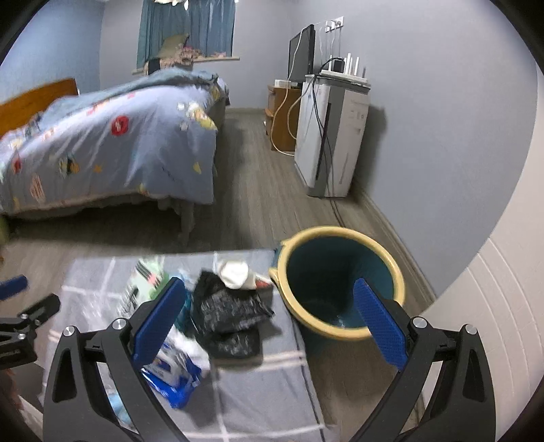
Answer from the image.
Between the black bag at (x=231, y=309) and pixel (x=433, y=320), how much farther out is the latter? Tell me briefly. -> Close to 9.3cm.
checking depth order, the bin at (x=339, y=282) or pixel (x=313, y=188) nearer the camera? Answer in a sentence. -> I'd say the bin at (x=339, y=282).
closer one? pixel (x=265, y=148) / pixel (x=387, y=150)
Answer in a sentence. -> Pixel (x=387, y=150) is nearer the lens.
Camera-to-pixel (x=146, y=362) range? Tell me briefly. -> Maybe 5.5cm.
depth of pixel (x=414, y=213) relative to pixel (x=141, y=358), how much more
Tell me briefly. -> Just about 59.6cm.
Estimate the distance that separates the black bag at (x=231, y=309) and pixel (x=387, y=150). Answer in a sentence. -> That's roughly 87.8cm.
